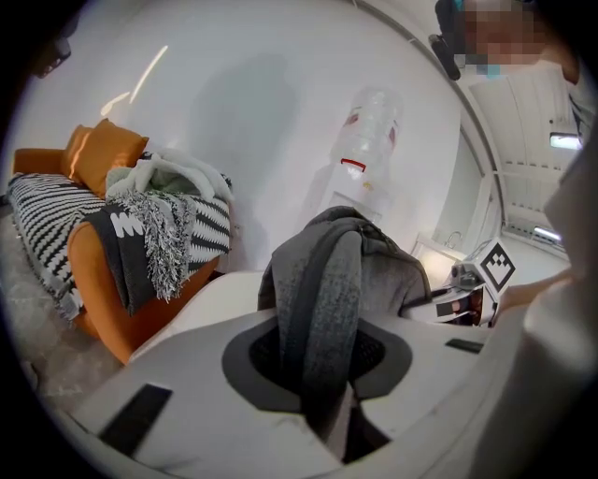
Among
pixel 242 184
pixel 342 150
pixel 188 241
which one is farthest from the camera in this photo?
pixel 242 184

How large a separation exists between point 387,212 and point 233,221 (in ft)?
2.389

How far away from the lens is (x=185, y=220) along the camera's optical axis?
0.256m

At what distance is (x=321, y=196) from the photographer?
0.470 metres

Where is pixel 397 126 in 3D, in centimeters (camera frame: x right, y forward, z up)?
(40.2, 45.4, 47.6)

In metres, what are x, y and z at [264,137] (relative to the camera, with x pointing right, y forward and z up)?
(-0.201, 0.610, 0.498)

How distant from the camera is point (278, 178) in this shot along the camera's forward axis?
68.2 cm

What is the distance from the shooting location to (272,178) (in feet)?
2.216

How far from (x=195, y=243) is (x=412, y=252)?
4.651 feet

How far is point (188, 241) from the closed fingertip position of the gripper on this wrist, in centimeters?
31.2

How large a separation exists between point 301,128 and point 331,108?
225 millimetres

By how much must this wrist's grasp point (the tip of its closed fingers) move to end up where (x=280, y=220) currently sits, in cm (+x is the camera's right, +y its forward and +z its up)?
(-13.7, 63.2, 13.9)

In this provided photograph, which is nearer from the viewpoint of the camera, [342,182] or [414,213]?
[342,182]

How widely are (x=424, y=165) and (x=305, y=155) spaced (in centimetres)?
97.8

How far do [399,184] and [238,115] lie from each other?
3.477 feet

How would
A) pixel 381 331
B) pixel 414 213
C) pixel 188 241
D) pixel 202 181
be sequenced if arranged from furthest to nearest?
pixel 414 213, pixel 202 181, pixel 188 241, pixel 381 331

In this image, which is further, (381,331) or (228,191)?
(228,191)

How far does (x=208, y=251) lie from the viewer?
1.248ft

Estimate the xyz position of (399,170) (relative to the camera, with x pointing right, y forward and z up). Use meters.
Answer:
(0.645, 0.810, 0.448)

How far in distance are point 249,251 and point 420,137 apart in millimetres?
1471

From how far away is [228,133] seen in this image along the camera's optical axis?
56.3 cm

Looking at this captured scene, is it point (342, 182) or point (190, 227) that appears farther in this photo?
point (342, 182)

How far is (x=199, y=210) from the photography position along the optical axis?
0.328 meters

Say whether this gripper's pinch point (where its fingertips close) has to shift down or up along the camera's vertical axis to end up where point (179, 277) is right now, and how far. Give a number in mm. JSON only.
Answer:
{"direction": "down", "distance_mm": 29}

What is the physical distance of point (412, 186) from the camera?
0.871 m

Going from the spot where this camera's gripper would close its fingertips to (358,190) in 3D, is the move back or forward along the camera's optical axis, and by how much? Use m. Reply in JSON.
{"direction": "forward", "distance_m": 0.349}

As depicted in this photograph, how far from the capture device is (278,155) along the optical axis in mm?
651
